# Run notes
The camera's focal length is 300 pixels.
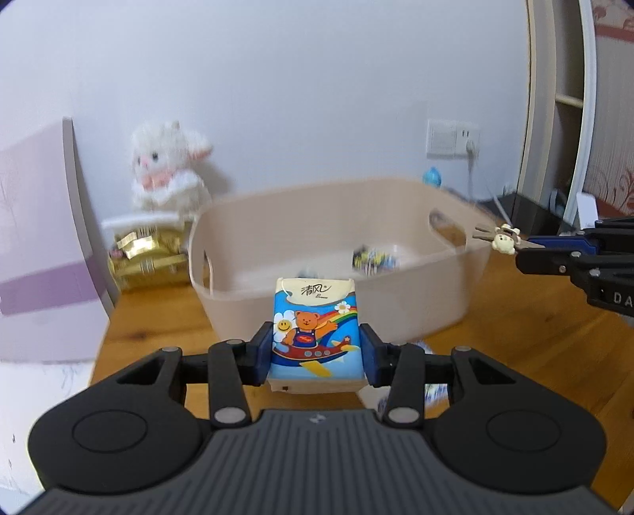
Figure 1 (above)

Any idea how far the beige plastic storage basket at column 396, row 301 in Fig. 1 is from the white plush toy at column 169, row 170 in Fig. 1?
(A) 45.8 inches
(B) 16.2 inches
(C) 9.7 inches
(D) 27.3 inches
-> (B)
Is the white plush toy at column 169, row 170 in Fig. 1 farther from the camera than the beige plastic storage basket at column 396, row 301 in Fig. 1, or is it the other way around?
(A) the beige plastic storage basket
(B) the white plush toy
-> (B)
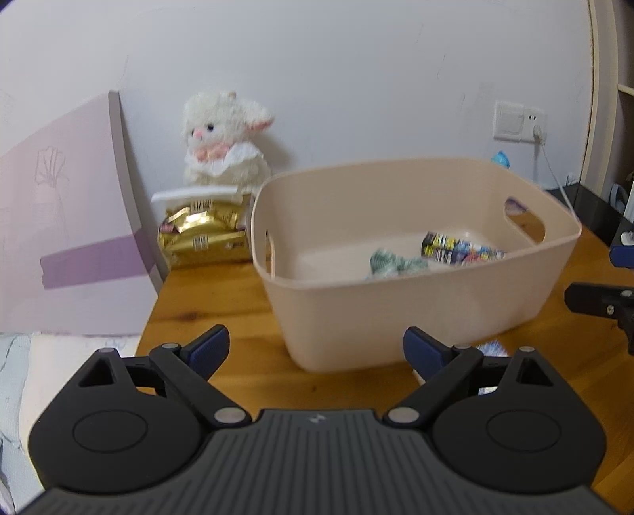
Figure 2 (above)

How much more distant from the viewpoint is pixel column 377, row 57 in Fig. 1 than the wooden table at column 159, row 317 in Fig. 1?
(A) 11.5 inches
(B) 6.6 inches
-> (B)
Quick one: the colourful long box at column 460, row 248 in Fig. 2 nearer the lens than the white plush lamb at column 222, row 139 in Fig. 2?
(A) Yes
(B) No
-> (A)
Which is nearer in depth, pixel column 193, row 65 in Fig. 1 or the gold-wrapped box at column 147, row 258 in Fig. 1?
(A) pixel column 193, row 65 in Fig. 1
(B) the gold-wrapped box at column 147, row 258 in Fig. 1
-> (B)
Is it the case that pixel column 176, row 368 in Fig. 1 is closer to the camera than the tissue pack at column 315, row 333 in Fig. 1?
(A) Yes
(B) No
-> (A)
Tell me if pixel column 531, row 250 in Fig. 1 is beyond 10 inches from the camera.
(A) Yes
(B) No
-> (B)
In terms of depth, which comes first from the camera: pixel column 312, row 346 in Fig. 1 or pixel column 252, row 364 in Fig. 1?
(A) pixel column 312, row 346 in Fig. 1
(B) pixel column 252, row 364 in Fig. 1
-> (B)
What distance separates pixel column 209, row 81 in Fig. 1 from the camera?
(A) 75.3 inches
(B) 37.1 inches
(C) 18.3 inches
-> (C)
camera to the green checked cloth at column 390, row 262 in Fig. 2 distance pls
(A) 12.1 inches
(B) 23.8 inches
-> (A)
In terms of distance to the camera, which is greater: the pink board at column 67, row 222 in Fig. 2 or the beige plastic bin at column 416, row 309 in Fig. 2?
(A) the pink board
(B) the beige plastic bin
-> (A)
